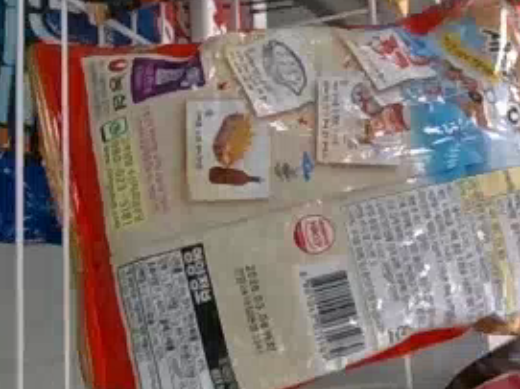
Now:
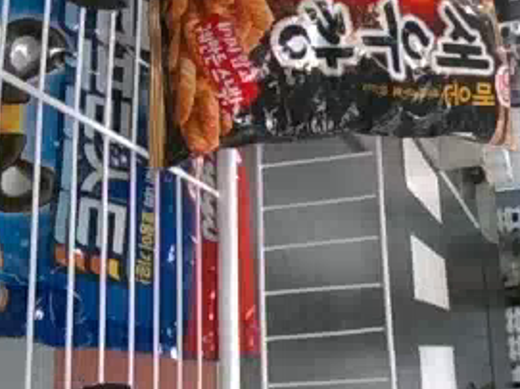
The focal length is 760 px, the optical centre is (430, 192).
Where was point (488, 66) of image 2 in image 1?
out of view
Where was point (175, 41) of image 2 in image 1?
out of view
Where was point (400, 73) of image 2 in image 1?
out of view
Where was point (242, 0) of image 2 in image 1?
out of view
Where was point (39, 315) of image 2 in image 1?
out of view
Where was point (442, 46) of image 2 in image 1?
out of view
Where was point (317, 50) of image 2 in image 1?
out of view
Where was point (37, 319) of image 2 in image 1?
out of view
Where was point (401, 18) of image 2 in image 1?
out of view
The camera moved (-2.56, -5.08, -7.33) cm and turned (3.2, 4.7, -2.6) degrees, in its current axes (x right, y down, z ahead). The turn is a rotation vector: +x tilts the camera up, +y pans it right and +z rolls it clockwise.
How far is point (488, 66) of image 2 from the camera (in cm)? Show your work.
Same point in image 1: out of view, so can't triangulate
Depth ≈ 44.7 cm
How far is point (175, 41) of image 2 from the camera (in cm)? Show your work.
Same point in image 1: out of view, so can't triangulate
Depth ≈ 38.9 cm
